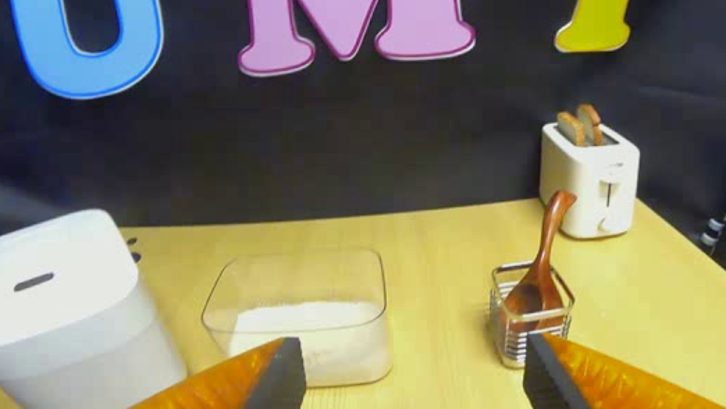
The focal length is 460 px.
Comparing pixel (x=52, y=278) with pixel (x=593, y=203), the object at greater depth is pixel (x=593, y=203).
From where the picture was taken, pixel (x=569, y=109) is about 733 mm away.
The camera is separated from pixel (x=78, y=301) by 343 mm.
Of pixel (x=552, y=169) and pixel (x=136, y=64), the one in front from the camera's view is pixel (x=136, y=64).
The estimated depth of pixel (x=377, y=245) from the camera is 758 mm.
